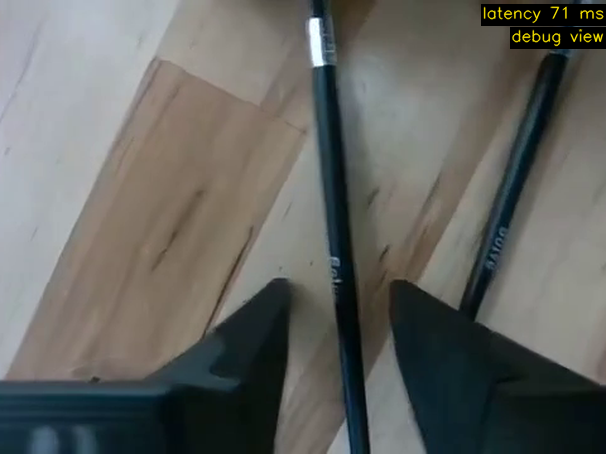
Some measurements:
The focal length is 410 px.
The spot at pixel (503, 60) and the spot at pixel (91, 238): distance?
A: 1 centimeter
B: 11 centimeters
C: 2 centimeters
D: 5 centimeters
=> B
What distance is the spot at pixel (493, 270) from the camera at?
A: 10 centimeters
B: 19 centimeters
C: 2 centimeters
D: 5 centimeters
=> A
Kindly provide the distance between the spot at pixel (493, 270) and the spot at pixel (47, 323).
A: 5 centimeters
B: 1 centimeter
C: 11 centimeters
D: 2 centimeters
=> C
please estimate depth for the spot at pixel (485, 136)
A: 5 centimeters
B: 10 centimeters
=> B
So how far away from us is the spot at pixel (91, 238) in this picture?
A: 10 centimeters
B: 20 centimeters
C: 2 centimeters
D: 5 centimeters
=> A
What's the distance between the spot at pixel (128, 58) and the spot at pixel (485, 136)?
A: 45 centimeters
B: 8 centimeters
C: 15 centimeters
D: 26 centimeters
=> B
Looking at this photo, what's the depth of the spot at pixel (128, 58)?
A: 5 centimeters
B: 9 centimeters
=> B
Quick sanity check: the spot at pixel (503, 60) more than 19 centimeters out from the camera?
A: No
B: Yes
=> A
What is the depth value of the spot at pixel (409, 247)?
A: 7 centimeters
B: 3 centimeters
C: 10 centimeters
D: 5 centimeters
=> C
